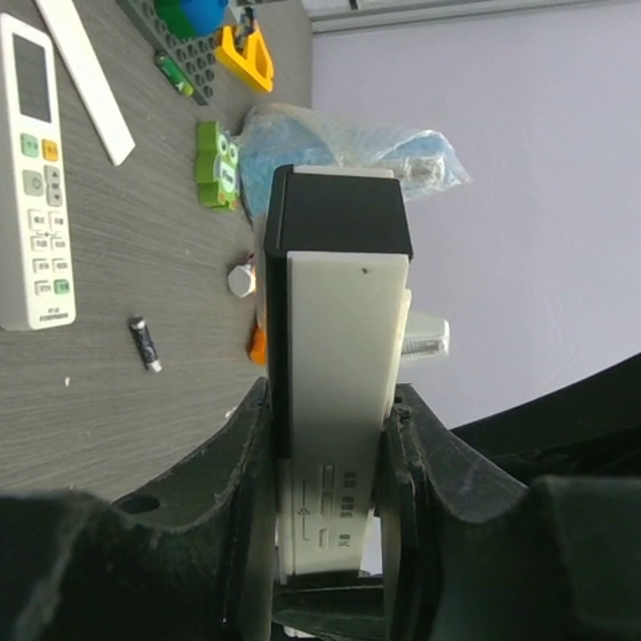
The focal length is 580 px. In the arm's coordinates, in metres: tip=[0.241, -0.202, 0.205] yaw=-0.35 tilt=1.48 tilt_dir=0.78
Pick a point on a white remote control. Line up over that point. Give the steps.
White remote control: pixel (10, 46)
Spot straight below the gripper: (337, 392)
Gap right in the picture: about 0.047 m (measured in the arm's xy plane; from this camera angle, the point appears left of the landing spot)
Gap up in the picture: about 0.172 m
Picture right, in the arm's axes = (cos(yaw), sin(yaw)) = (cos(-0.35), sin(-0.35)) = (0.939, -0.343)
Picture up, in the arm's axes = (-sin(yaw), cos(yaw)) = (0.343, 0.939)
Move = gap right * picture right + gap up * picture up = 0.047 * (0.939, -0.343) + 0.172 * (0.343, 0.939) = (0.103, 0.145) m
Goal = tip + move = (0.241, -0.202) + (0.103, 0.145) = (0.344, -0.057) m
Distance to move = sqrt(0.103^2 + 0.145^2) = 0.178 m
Lined up already (within 0.02 m)? 0.178 >= 0.02, so no
